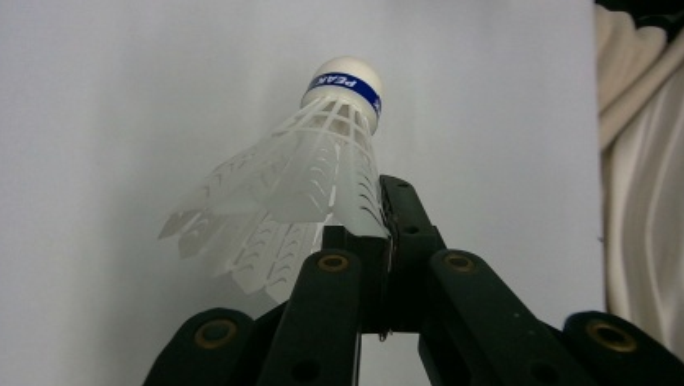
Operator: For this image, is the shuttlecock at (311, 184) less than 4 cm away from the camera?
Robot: no
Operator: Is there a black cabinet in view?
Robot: no
